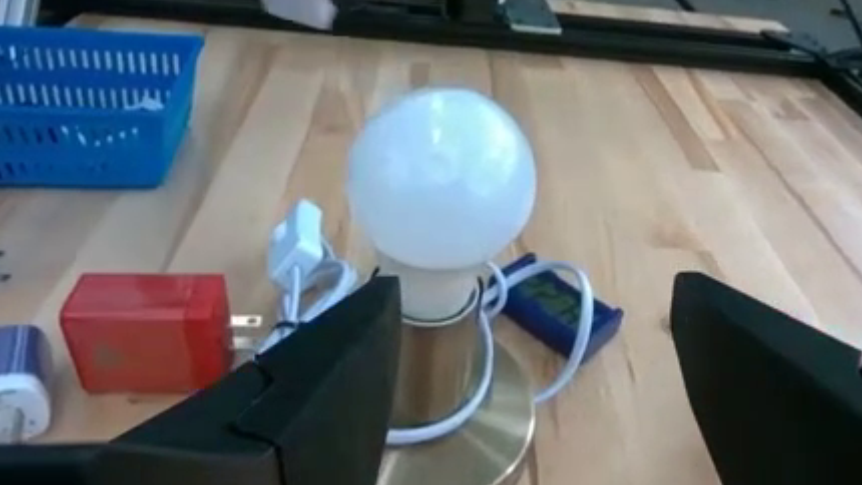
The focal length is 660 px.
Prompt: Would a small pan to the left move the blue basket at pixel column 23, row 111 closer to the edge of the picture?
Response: no

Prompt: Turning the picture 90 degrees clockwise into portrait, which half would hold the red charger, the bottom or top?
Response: top

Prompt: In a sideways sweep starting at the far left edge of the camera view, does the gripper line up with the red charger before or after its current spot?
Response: before

